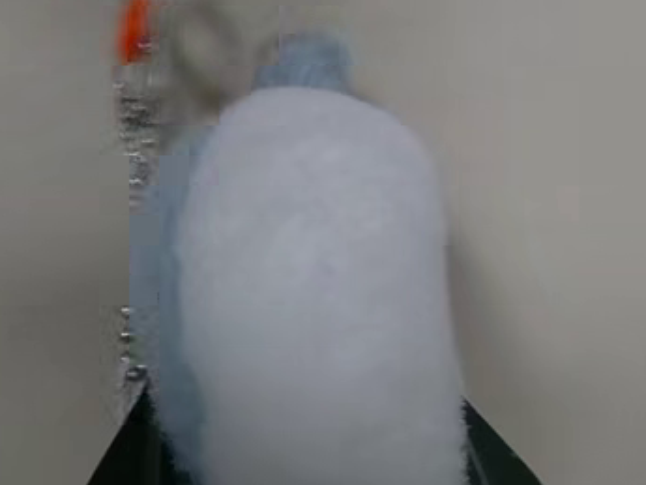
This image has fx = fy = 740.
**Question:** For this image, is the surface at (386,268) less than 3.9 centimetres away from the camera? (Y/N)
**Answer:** N

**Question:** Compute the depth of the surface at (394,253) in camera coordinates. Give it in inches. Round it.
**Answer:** 3

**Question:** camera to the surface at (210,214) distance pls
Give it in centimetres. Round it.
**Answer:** 7

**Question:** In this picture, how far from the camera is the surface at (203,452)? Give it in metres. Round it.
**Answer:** 0.06

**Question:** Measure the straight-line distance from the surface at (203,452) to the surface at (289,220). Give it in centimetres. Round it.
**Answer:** 2

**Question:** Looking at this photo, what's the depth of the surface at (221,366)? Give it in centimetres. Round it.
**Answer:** 6

